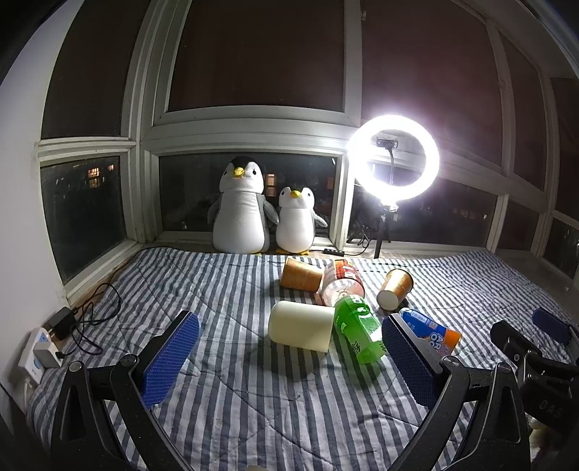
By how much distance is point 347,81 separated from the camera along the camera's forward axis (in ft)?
1.817

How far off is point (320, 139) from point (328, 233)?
0.340 meters

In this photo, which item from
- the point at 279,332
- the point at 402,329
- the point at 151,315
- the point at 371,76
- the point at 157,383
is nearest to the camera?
the point at 157,383

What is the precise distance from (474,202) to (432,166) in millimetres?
546

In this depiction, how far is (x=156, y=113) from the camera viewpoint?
55.7cm

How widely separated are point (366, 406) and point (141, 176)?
0.879m

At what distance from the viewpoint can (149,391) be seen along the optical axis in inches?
2.37

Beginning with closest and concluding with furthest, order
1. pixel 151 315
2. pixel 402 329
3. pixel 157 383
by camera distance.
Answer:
pixel 157 383, pixel 402 329, pixel 151 315

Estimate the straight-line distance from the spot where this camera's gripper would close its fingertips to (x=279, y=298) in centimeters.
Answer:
34.8

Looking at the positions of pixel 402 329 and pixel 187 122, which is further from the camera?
pixel 187 122

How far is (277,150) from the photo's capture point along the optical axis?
2.187ft

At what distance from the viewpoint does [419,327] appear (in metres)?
0.310

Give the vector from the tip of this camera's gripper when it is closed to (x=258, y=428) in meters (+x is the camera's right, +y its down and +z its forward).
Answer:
(-0.039, 0.186, 0.073)

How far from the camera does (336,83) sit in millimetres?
573

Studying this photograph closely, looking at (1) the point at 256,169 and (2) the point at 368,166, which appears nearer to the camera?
(1) the point at 256,169

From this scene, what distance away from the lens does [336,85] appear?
0.576m

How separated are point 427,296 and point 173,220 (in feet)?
2.888

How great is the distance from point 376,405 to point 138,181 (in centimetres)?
88.5

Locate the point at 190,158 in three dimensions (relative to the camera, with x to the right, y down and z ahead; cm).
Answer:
(-35.3, -31.0, 68.2)

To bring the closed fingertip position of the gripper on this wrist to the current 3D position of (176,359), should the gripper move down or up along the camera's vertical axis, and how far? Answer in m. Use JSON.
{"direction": "down", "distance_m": 0.019}

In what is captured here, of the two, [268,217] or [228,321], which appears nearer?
[228,321]

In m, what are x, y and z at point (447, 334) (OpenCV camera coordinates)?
(0.257, 0.144, 0.277)

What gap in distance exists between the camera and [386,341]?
0.342ft

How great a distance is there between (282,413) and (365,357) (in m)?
0.150

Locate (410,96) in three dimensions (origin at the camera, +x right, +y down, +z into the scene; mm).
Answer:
(436, -548, 589)

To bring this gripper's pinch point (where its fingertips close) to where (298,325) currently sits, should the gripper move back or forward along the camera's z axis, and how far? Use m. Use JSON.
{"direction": "forward", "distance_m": 0.189}

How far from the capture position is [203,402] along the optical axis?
0.225 meters
